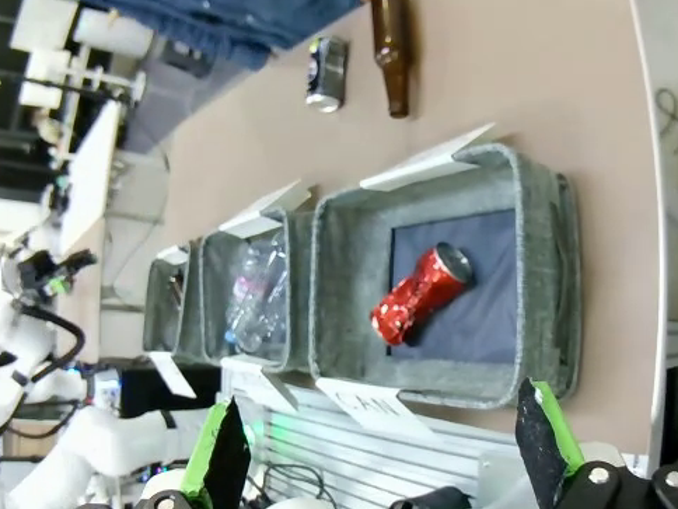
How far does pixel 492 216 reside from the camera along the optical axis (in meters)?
0.52

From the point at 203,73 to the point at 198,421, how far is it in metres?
3.05

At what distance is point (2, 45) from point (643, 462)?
659.5 centimetres

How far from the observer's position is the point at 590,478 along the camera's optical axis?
0.09 m

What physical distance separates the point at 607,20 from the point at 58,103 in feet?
16.78

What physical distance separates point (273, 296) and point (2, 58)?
5.95 metres

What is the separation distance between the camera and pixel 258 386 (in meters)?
0.73

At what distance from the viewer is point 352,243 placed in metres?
0.64

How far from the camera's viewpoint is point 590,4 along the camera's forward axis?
0.45 m

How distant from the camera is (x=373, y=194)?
576 mm

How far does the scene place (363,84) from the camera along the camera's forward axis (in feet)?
2.39

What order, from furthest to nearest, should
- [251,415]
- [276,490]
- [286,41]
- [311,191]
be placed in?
[251,415] → [276,490] → [286,41] → [311,191]

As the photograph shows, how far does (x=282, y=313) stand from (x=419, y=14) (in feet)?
1.60

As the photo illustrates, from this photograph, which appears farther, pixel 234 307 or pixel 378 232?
pixel 234 307

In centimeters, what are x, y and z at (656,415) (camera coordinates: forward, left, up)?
(36.8, -27.5, -13.7)

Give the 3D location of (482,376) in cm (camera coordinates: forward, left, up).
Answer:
(48.8, -14.3, -12.1)

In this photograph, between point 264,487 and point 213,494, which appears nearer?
point 213,494

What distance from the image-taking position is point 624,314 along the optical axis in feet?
1.32

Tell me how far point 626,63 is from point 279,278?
0.58m

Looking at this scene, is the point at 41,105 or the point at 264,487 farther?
the point at 41,105

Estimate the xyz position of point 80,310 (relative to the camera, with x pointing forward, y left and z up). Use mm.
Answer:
(2107, 1171, -239)

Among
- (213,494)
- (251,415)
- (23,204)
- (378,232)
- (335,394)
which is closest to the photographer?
(213,494)

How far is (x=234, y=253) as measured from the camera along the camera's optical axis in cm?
90.4
